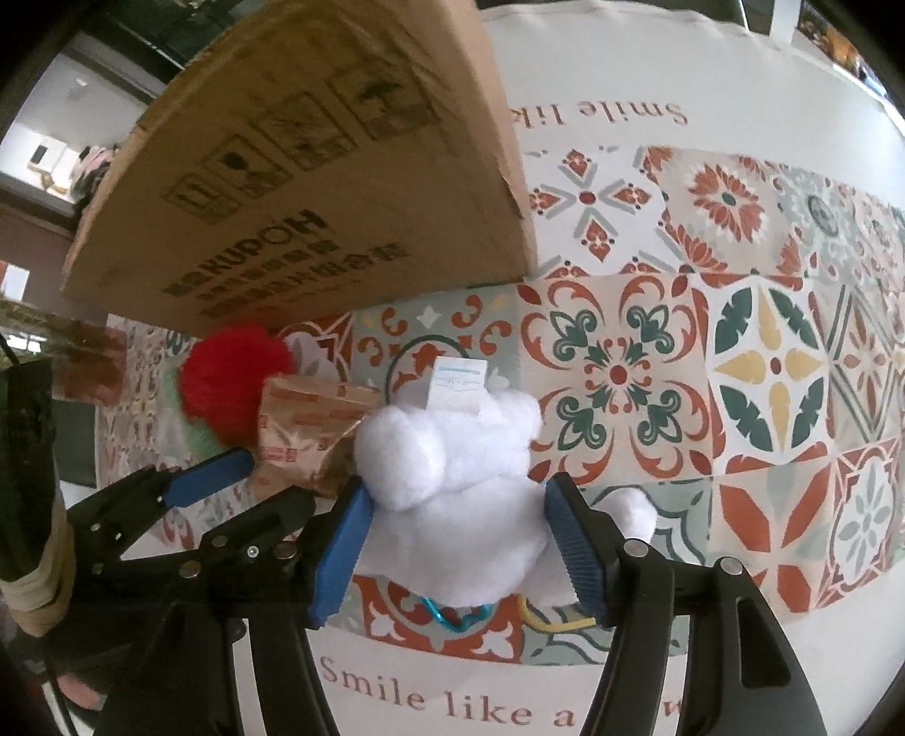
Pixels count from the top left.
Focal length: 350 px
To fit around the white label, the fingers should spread 2 cm.
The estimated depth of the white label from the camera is 12 cm.
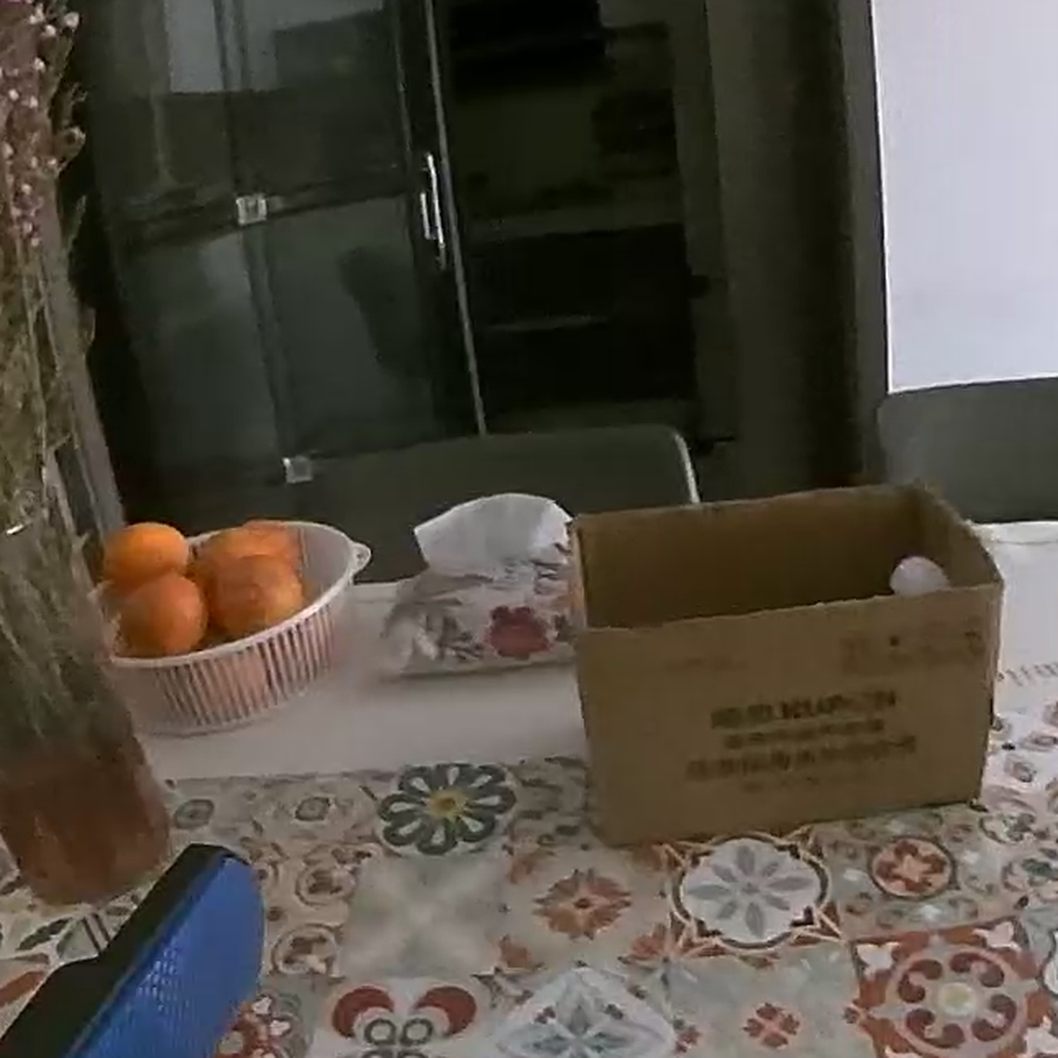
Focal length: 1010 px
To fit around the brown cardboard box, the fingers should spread 23 cm.
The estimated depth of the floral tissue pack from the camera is 77 cm.
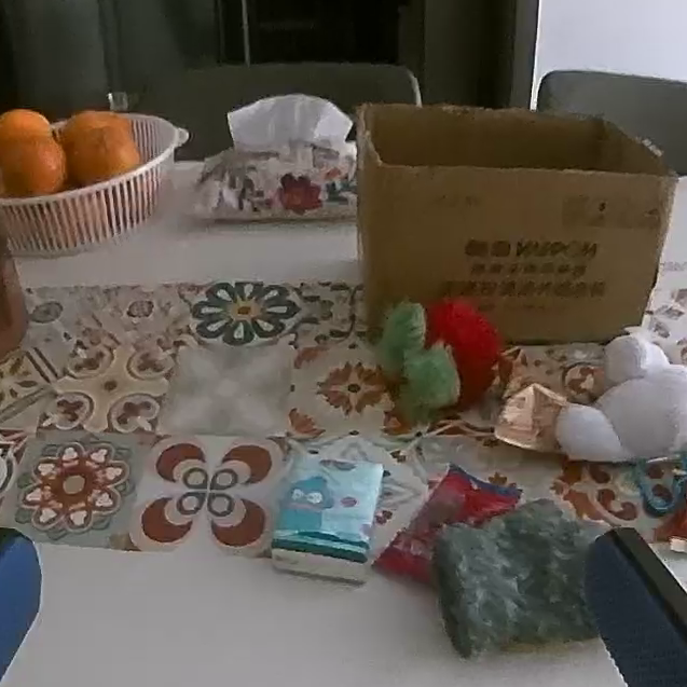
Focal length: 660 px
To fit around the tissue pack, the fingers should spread 6 cm.
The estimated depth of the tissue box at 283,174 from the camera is 68 cm.
